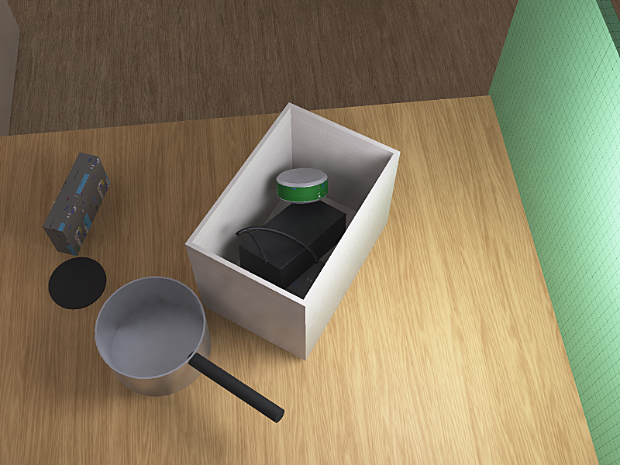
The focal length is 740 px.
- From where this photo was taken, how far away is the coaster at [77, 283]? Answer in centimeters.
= 127
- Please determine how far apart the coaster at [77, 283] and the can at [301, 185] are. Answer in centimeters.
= 43
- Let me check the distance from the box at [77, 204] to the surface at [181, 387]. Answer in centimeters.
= 36
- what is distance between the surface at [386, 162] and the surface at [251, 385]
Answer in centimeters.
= 42
